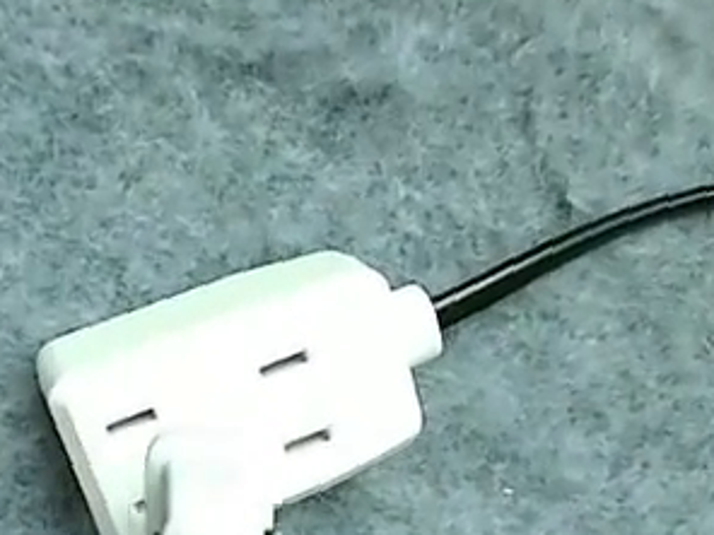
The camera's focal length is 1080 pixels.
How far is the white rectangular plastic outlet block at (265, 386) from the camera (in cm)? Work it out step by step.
Real size ≈ 5.6 cm
Endpoints: (71, 456), (436, 325)
Size in the image = √((436 − 71)² + (456 − 325)²) = 388 px
Distance = focal length × real size ÷ size in the image = 1080 × 5.6 ÷ 388 = 15.6 cm
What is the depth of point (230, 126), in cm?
15.4
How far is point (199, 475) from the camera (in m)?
0.136
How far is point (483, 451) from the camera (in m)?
0.181
